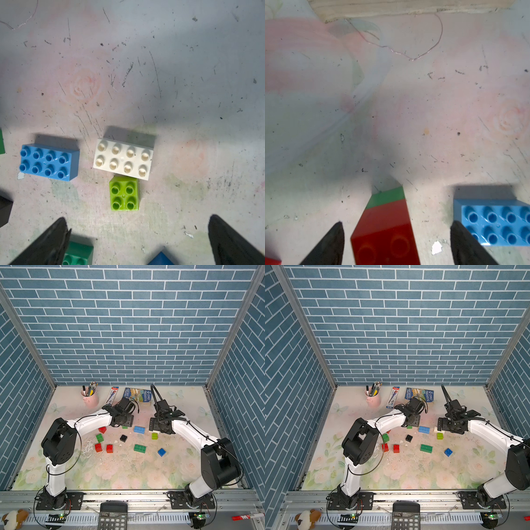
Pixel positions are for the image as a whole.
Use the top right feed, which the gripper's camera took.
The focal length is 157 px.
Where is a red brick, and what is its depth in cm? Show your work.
Position in the image: (384, 242)
Opposite edges: (352, 245), (412, 231)
Size in the image = √((412 − 352)² + (245 − 231)²) = 62 px
Actual size ≈ 3.0 cm
Depth = focal length × actual size / size in the image = 157 × 3.0 / 62 = 7.6 cm
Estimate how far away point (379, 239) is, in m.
0.077
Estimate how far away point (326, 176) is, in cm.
15.4
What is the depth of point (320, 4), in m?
0.141
